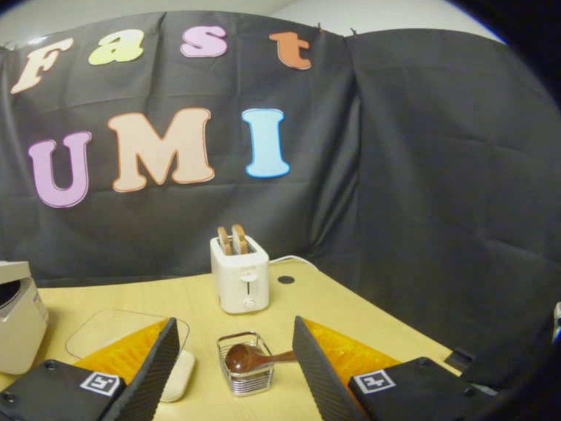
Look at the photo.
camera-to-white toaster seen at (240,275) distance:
504 mm
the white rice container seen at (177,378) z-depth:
265 mm
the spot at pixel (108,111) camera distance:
591 mm
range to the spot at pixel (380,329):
466 mm
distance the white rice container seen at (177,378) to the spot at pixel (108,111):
906 mm
